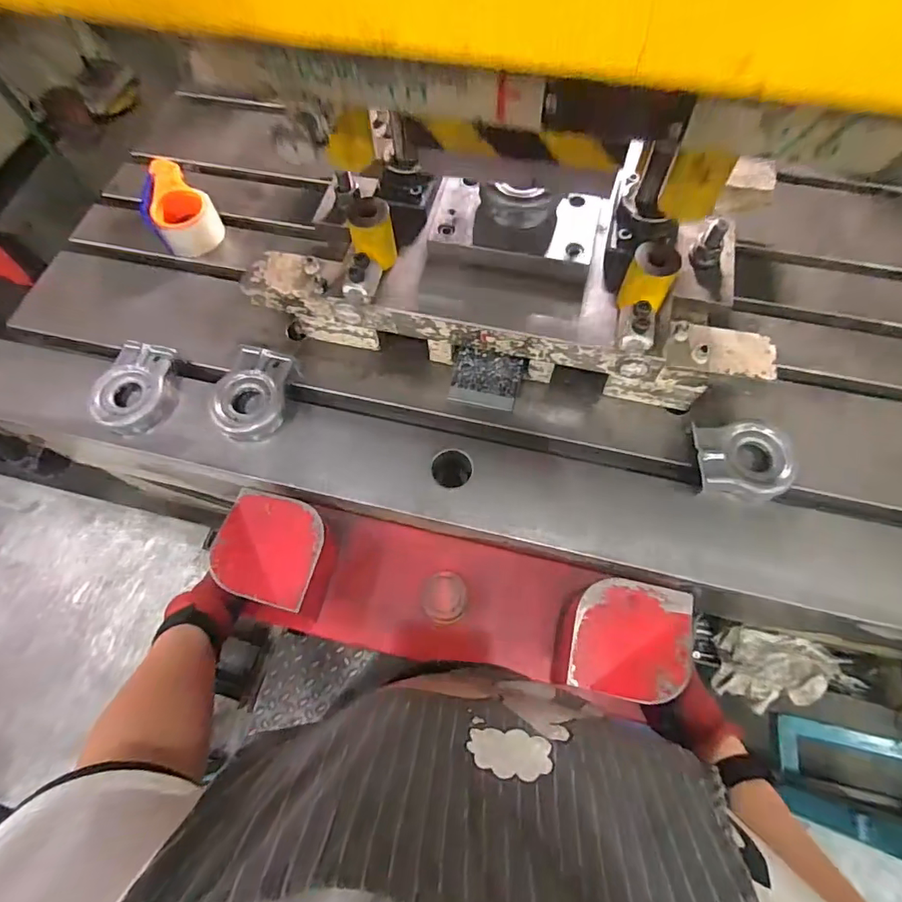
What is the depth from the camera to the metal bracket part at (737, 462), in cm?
60.0
